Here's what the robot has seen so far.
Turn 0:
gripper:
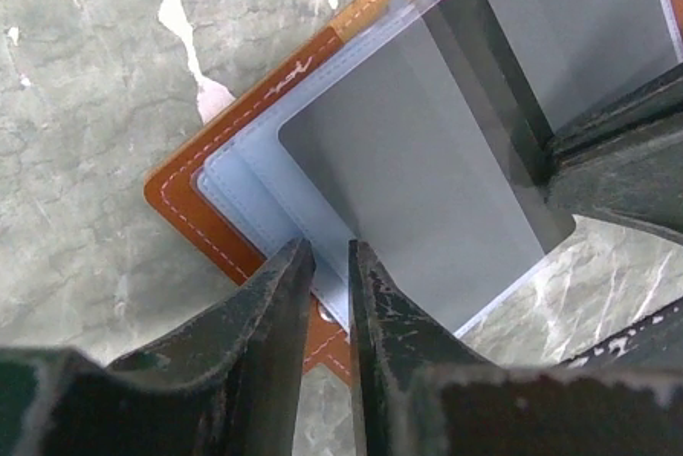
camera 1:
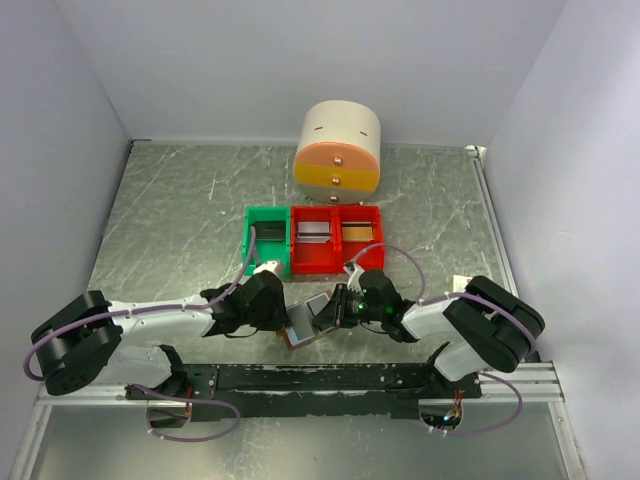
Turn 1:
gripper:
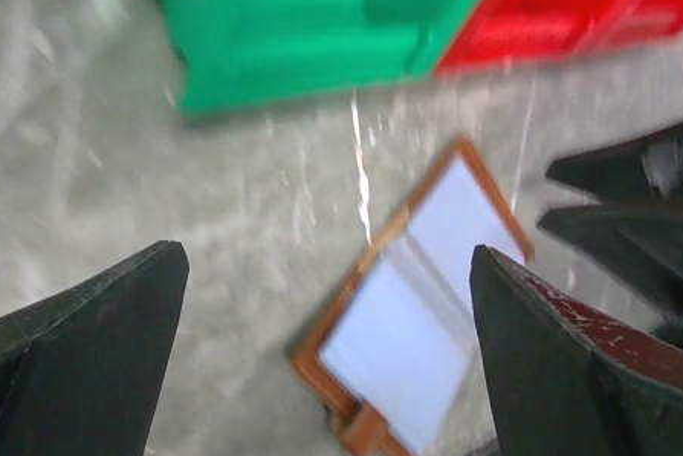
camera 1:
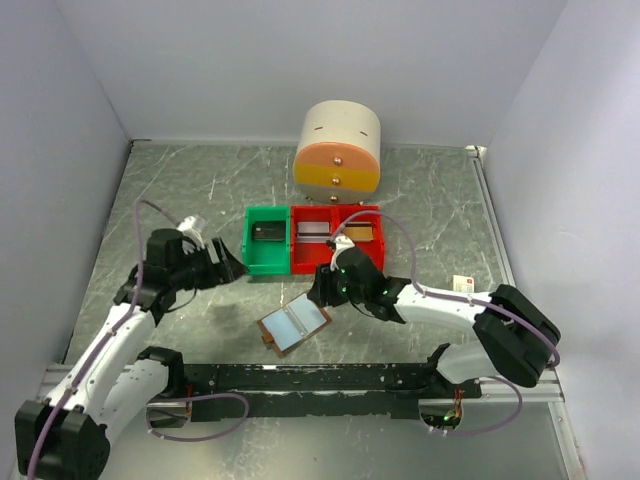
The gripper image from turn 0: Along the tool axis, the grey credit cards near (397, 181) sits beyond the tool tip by 2 cm.
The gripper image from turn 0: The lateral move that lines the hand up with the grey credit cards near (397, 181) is 1 cm right.
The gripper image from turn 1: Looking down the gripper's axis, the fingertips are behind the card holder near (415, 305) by 7 cm.
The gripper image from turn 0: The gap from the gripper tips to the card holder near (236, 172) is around 4 cm.
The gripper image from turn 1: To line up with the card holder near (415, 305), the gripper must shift right.
